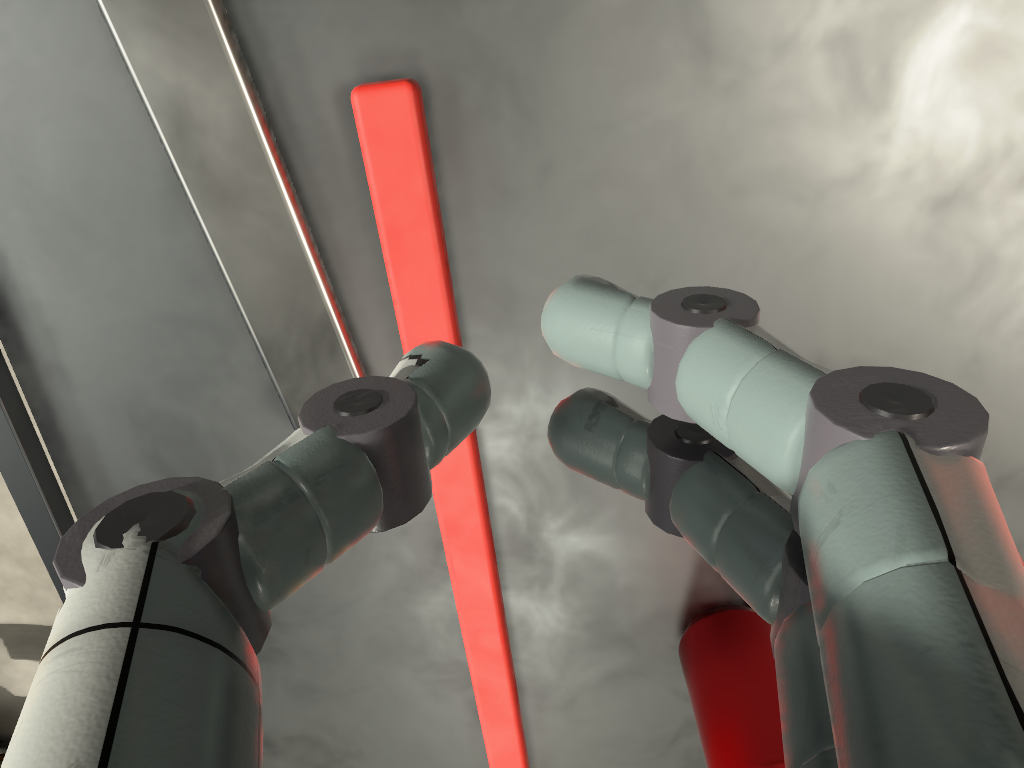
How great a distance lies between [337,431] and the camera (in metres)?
0.10

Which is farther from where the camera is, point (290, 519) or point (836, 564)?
point (290, 519)

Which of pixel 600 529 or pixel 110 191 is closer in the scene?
pixel 110 191

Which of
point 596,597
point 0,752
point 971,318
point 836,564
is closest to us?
point 836,564

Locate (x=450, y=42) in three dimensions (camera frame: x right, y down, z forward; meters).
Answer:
(-0.027, -0.149, 0.298)

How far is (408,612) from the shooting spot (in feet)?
1.54

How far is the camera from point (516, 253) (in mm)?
345

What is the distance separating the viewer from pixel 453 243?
34.2 cm

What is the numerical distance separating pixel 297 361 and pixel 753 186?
9.66 inches

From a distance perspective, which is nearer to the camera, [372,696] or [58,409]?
[58,409]

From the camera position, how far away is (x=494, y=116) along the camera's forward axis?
0.31 m

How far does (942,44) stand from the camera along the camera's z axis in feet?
0.98

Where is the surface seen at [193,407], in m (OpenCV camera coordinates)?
(-0.181, 0.013, 0.389)

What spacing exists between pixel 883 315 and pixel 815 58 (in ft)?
0.45

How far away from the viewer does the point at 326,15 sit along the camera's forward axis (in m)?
0.29

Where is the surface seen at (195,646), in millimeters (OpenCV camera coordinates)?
(-31, 26, 67)

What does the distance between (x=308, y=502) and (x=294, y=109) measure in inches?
10.66

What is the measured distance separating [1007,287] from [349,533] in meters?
0.39

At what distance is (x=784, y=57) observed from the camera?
301mm

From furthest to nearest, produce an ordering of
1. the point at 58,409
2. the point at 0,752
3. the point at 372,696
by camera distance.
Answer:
the point at 0,752, the point at 372,696, the point at 58,409

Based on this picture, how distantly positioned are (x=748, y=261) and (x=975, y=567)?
0.31m

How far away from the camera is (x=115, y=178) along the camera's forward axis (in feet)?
1.07

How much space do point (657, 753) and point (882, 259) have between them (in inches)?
16.39
